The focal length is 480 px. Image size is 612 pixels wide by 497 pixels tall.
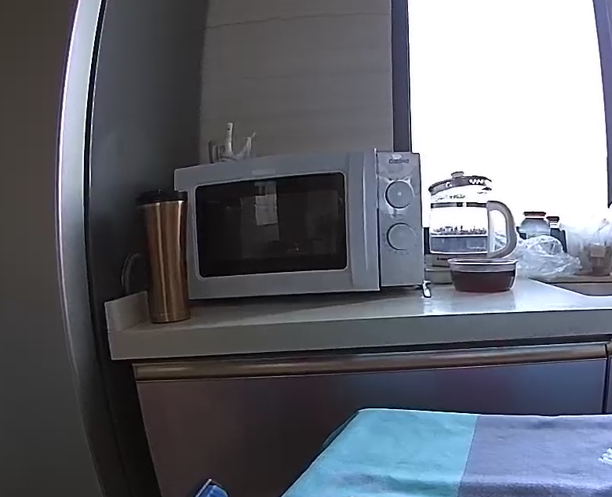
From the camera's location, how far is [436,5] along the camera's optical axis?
4.336 feet

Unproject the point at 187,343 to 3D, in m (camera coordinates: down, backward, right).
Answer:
(0.129, -0.674, -0.175)

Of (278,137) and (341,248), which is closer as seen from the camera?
(341,248)

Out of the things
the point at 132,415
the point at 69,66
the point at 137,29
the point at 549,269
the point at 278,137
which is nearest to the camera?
the point at 69,66

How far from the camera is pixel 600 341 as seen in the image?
0.618 metres

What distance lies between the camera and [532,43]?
4.224ft

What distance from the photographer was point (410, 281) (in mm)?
850

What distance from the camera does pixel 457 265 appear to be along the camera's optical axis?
89.5 cm

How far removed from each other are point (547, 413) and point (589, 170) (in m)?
0.959

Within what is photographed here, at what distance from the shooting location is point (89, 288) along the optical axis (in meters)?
0.677

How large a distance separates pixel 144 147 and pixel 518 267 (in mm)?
872

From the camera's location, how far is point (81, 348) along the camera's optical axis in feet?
2.064

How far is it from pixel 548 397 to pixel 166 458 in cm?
59.9

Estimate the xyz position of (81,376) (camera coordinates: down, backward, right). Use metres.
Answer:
(0.160, -0.618, -0.326)

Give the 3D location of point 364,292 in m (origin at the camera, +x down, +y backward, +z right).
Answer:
(0.081, -0.879, 0.107)

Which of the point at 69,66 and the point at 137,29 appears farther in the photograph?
the point at 137,29

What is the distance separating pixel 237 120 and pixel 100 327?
2.377 ft

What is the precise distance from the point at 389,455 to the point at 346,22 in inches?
45.22

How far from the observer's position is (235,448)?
0.672 meters

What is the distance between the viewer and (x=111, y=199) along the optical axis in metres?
0.754

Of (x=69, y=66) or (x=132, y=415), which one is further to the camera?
(x=132, y=415)

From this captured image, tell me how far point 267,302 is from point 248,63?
710mm

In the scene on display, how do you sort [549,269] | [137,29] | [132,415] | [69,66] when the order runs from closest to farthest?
1. [69,66]
2. [132,415]
3. [137,29]
4. [549,269]
